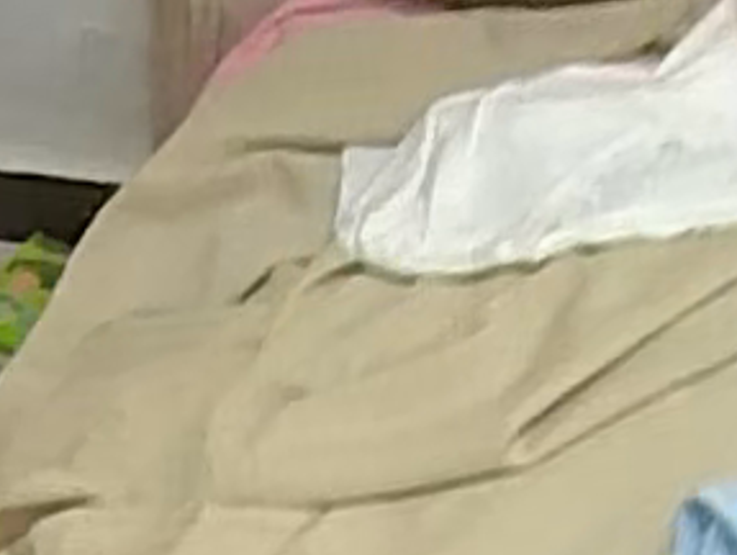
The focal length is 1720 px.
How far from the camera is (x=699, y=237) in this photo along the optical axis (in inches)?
34.75

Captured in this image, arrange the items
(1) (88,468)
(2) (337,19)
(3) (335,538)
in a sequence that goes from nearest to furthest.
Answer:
1. (3) (335,538)
2. (1) (88,468)
3. (2) (337,19)

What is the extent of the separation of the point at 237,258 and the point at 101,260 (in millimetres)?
104

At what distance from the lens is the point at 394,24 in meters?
1.13

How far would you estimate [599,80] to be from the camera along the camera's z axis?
1013 mm

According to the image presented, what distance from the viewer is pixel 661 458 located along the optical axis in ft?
2.54

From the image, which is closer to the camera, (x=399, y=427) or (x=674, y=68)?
(x=399, y=427)

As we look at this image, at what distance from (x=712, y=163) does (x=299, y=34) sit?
335 mm

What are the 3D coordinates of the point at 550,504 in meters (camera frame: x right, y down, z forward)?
(0.081, 0.100, 0.762)

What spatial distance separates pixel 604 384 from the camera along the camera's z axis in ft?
2.62

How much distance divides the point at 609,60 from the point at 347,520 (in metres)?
0.39

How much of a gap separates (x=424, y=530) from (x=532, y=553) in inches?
1.96

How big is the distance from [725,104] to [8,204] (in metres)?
0.83

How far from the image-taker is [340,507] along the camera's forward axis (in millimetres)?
776

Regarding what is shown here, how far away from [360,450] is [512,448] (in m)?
0.07

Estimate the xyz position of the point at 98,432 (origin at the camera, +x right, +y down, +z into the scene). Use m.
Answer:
(-0.136, 0.079, 0.877)

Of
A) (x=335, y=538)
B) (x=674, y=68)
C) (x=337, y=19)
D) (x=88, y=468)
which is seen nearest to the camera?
(x=335, y=538)

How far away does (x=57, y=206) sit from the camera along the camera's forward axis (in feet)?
5.25

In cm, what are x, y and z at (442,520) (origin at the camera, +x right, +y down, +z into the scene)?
(3.3, 10.8, 76.6)

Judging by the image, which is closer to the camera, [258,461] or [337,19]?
[258,461]

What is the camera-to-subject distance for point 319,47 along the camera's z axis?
1.12 metres

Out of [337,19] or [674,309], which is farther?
[337,19]

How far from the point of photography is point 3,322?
152.4 cm
